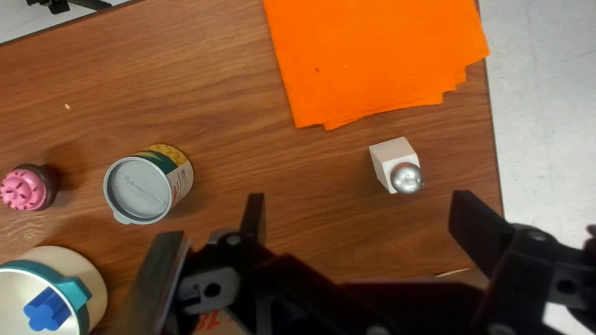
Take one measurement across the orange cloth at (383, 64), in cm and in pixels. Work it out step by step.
Real size ≈ 17.5 cm
Opposite edges: (279, 64), (468, 64)
Size in the image = 468 - 279 = 189 px
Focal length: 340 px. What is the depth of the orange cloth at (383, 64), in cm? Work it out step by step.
Depth = focal length × real size / size in the image = 340 × 17.5 / 189 = 31.5 cm
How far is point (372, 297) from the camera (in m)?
0.09
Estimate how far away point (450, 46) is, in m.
0.31
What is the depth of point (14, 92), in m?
0.35
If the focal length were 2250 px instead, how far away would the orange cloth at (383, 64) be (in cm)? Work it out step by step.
Depth = focal length × real size / size in the image = 2250 × 17.5 / 189 = 208.3 cm
